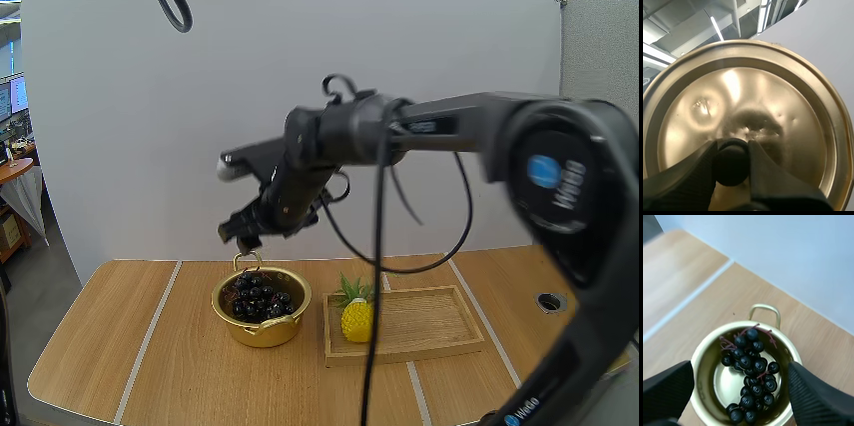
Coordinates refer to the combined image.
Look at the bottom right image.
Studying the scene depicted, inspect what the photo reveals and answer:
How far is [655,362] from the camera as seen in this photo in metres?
0.330

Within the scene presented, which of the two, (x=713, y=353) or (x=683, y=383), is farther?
(x=713, y=353)

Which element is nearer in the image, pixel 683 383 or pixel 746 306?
pixel 683 383

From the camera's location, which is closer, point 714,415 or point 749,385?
point 714,415

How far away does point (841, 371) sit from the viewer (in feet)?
1.002

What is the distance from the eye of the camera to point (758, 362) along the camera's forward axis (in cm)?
26.4

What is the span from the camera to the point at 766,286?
15.73 inches

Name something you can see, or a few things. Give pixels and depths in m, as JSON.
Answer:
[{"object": "pot", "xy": [702, 355], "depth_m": 0.261}, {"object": "grapes", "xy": [750, 378], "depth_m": 0.267}]

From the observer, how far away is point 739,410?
24.0 centimetres

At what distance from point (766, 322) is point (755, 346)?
100 mm

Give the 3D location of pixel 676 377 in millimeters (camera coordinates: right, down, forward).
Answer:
(-40, 32, 98)

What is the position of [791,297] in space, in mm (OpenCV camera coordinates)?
(98, -52, 383)

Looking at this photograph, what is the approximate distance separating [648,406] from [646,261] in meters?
0.472

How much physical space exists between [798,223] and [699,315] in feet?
0.839

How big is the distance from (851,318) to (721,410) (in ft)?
0.916

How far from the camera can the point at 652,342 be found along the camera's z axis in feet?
1.143

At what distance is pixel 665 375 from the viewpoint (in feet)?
0.296

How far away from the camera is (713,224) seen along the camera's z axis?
0.385 m
